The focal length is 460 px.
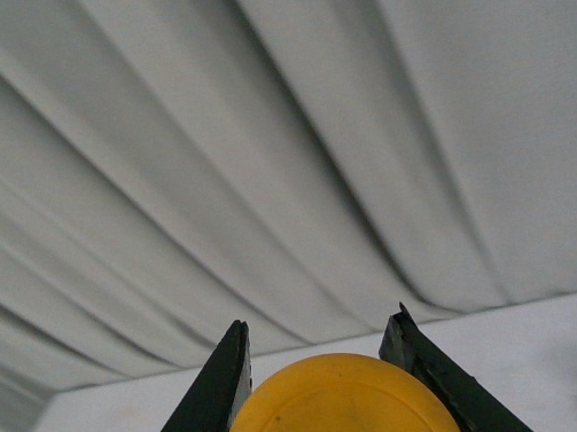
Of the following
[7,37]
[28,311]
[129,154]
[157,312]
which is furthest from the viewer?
[28,311]

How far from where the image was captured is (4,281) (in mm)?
546

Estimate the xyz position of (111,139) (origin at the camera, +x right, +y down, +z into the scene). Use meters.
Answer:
(-0.136, -0.059, 0.345)

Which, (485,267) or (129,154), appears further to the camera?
(485,267)

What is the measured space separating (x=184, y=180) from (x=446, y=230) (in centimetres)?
21.0

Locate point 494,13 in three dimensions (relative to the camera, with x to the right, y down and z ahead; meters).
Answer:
(0.105, -0.104, 0.239)

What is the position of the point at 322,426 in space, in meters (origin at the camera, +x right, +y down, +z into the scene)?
(0.005, 0.030, 0.065)

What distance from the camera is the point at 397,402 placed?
0.067 metres

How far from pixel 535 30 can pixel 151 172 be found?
0.272 m

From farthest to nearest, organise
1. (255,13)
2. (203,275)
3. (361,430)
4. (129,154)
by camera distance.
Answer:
(203,275) → (129,154) → (255,13) → (361,430)

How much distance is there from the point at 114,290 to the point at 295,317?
0.211 m

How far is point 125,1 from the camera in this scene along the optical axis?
25.9 centimetres

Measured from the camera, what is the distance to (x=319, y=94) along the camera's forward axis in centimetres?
28.7

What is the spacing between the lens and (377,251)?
0.384 metres

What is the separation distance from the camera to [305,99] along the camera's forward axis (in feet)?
0.958

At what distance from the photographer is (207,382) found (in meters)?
0.075

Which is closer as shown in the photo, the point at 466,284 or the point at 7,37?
the point at 7,37

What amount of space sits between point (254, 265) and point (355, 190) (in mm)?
131

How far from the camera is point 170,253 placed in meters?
0.437

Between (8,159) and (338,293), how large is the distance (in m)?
0.311

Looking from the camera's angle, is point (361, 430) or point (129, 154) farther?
point (129, 154)

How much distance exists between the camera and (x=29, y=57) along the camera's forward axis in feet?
1.004

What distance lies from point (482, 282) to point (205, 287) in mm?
259
